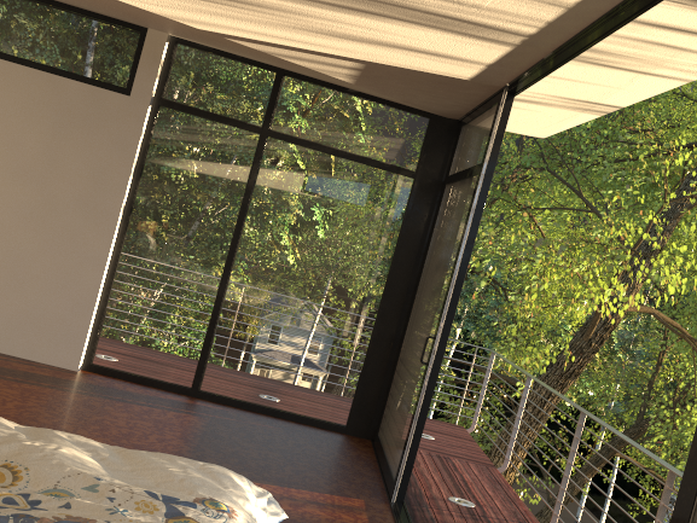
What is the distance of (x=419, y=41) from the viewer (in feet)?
16.6

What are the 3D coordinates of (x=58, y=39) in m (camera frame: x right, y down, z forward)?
(-2.01, -1.56, 7.86)

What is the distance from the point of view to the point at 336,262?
7.99 m

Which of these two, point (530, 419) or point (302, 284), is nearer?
point (302, 284)

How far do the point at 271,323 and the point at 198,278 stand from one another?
61 centimetres

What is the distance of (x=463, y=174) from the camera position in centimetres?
688

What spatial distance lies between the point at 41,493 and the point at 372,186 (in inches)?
211

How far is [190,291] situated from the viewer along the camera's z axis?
796cm

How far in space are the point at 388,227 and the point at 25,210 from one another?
8.33ft

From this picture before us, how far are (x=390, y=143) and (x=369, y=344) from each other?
1.51m

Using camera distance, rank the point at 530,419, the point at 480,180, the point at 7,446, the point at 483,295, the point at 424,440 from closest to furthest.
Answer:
the point at 7,446, the point at 480,180, the point at 424,440, the point at 530,419, the point at 483,295

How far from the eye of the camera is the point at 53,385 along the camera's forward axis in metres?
7.14

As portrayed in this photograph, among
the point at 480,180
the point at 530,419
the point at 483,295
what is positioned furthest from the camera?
the point at 483,295

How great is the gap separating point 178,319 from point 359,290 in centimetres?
133

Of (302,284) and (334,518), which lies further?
(302,284)

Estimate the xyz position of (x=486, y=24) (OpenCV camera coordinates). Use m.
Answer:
(0.58, -0.99, 4.47)

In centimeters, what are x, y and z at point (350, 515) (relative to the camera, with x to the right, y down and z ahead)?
(1, 135, 568)

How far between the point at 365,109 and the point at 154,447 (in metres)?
3.09

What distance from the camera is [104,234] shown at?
7.82 m

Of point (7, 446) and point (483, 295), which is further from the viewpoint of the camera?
point (483, 295)

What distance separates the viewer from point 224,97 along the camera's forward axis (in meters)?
7.93

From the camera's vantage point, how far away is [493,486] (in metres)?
7.41

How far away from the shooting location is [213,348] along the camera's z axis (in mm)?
7977
